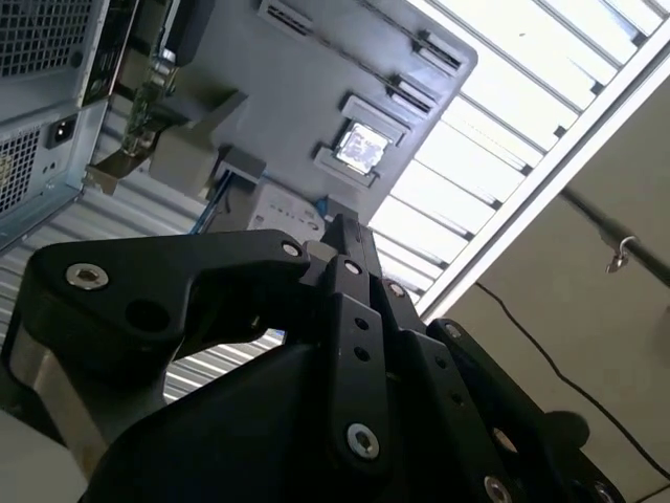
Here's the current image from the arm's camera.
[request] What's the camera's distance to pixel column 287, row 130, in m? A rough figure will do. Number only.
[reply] 0.34
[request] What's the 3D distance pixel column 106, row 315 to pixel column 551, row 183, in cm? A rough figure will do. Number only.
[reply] 39
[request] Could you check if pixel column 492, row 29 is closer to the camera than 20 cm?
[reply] no
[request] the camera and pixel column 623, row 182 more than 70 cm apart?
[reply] yes
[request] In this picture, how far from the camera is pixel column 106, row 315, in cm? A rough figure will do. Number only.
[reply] 6
